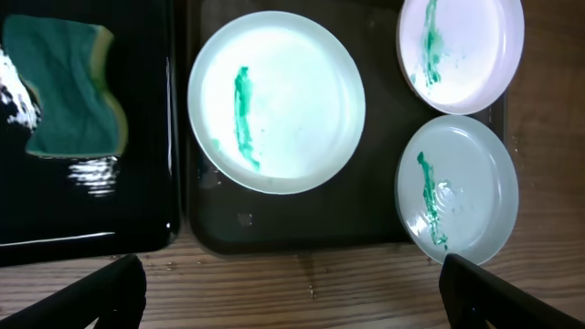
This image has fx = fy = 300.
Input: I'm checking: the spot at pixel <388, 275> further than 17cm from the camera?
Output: yes
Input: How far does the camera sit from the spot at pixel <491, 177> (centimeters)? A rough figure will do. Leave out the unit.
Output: 39
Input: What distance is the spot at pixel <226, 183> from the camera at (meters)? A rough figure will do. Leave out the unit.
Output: 0.31
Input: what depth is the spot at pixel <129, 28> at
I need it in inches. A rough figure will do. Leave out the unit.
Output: 11
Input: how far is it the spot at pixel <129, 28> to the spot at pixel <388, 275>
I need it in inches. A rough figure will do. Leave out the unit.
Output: 15
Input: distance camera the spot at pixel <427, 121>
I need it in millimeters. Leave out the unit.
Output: 374
